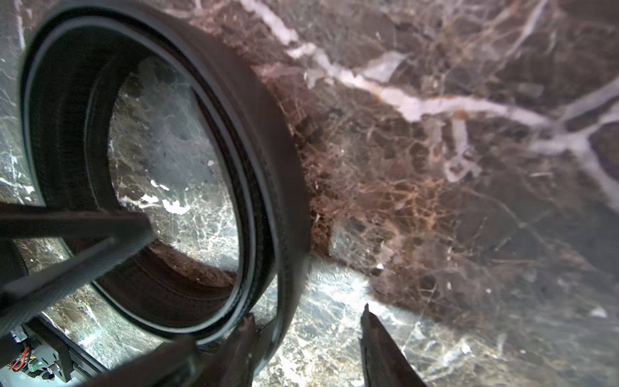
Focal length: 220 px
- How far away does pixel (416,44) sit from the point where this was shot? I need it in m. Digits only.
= 0.072
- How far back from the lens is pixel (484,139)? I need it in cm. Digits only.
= 7.3
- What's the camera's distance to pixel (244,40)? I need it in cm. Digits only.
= 9.1
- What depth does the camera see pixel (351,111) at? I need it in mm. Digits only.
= 85
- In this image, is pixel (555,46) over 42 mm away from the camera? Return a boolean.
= true
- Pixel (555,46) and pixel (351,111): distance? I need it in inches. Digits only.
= 2.3
